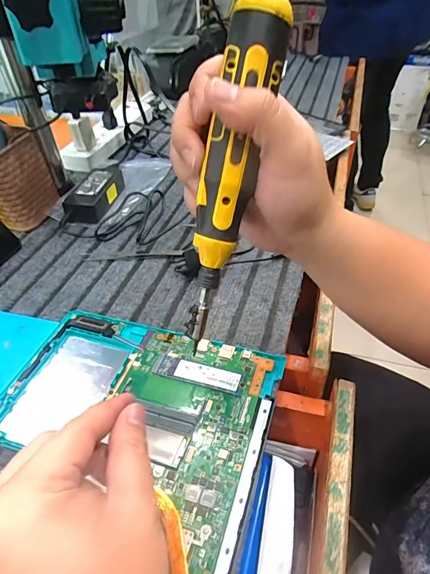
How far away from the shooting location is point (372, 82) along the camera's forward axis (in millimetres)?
1466

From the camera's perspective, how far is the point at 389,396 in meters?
0.519

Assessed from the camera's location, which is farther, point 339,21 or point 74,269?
point 339,21

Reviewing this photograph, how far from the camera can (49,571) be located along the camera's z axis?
14.8 centimetres

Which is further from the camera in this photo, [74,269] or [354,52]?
[354,52]

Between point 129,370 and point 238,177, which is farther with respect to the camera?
point 129,370

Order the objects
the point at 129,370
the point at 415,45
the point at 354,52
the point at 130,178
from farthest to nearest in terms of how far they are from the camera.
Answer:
the point at 415,45
the point at 354,52
the point at 130,178
the point at 129,370

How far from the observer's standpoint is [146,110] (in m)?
0.852

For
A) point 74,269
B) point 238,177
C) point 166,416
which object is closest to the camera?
point 238,177

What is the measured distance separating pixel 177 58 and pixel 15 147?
583 mm

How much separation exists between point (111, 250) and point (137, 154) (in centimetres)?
30.5

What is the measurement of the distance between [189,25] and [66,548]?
1453 mm

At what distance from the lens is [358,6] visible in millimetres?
1219

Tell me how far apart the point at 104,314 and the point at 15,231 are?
22.8cm

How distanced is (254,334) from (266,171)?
7.60 inches

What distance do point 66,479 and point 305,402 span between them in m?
0.235

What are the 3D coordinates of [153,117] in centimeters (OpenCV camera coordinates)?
(-13.3, -37.0, 85.8)

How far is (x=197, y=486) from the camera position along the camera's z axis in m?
0.272

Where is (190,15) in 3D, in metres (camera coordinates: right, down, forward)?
(-0.072, -0.848, 1.229)

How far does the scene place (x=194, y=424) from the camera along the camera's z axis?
1.006ft

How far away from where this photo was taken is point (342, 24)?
1.342m

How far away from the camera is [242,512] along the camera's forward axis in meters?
0.256

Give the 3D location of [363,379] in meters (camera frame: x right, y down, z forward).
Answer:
(0.221, 0.138, 0.548)
